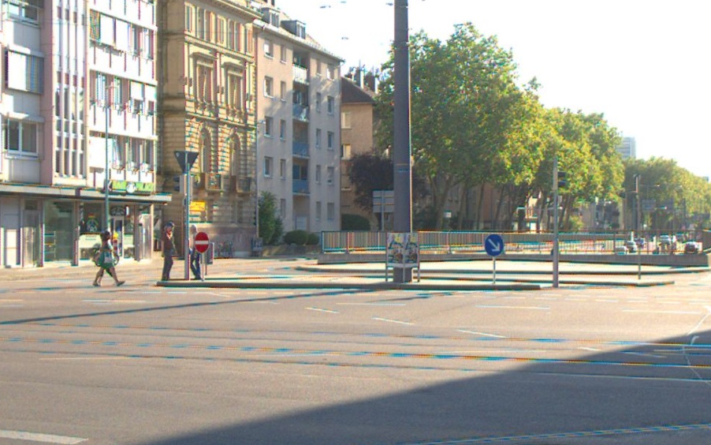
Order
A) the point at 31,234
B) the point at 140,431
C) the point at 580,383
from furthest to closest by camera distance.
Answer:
the point at 31,234
the point at 580,383
the point at 140,431

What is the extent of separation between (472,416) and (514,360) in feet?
16.0

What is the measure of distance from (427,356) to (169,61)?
63195mm

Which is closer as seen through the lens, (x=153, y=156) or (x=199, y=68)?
(x=153, y=156)

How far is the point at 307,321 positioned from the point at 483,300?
687 centimetres

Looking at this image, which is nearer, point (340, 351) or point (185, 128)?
point (340, 351)

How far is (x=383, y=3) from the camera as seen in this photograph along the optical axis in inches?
1335

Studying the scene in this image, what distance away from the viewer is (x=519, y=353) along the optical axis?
16.4m

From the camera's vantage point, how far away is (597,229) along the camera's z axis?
57.1 meters

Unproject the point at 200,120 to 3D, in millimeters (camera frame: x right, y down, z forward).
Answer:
(-9630, -6076, 78945)

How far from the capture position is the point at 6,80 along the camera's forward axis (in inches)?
2272

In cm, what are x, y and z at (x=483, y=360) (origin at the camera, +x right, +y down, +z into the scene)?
(154, 159, 1540)

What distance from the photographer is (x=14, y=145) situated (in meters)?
61.1

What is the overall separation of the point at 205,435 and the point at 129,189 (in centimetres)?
5806

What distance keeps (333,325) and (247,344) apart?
3.59m

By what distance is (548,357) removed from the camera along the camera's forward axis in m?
16.0

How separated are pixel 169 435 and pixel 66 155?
2214 inches

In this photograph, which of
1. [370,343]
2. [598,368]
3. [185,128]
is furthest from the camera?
[185,128]

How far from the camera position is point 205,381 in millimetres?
12840

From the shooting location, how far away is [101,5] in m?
66.2

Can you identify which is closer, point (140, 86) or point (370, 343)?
point (370, 343)

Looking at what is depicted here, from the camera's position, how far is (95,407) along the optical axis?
10927 mm

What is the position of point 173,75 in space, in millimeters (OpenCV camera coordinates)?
(-11055, -8538, 77055)
